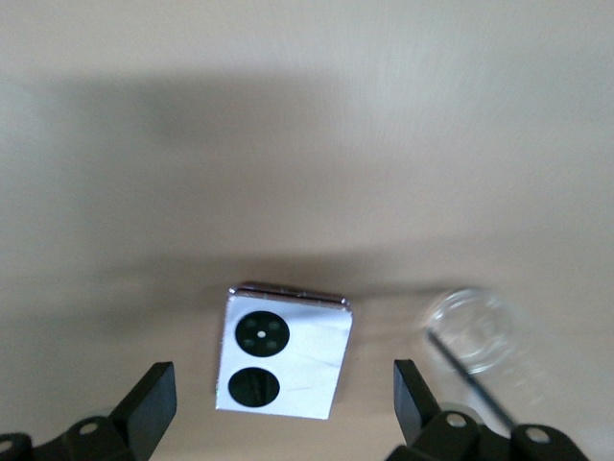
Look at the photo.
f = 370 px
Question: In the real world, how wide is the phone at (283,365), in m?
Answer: 0.078 m

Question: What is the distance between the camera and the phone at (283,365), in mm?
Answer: 238 mm

